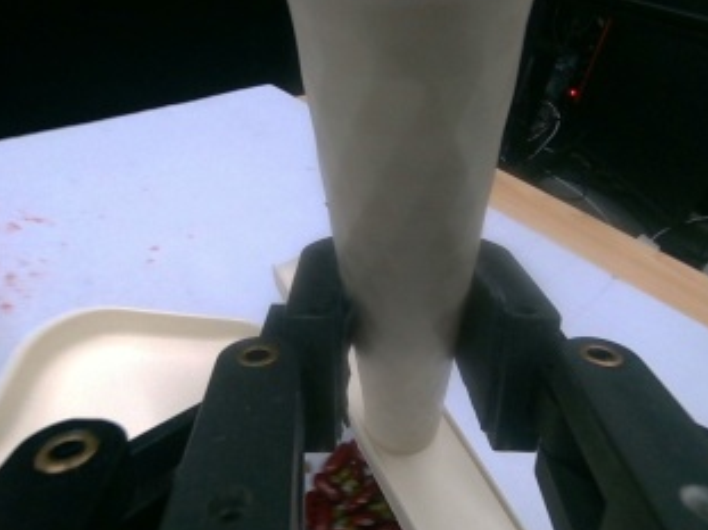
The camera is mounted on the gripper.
The brush at (408,162) is how far from the camera? In m, please.
=> 0.061
Measure the spot at pixel (665,51) to the brush at (408,162), straight line. In m, please.
=> 1.793
What depth would a depth sensor at the camera report for the spot at pixel (379,376)? In m, please.
=> 0.097
